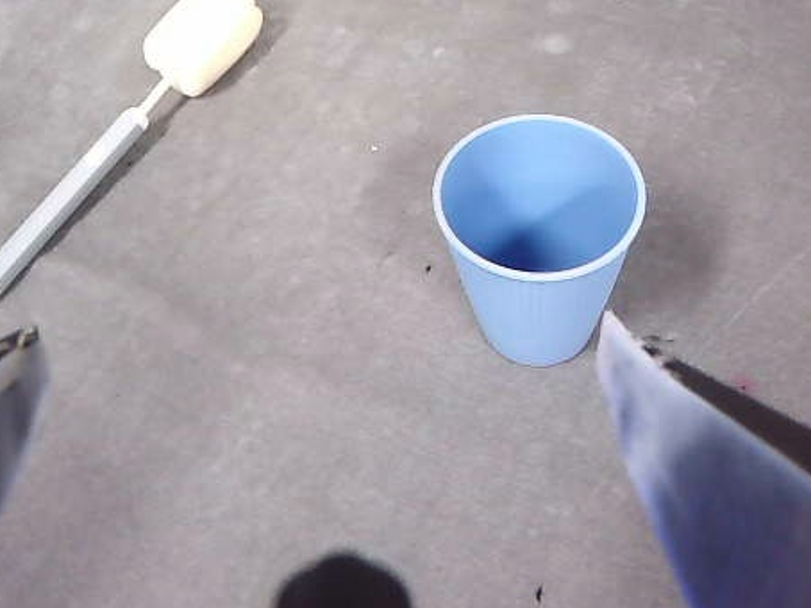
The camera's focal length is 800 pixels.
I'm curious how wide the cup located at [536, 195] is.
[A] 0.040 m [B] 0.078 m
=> B
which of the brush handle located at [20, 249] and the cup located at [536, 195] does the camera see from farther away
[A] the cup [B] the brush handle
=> B
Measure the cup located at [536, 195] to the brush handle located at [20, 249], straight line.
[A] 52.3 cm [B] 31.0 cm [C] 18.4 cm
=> B
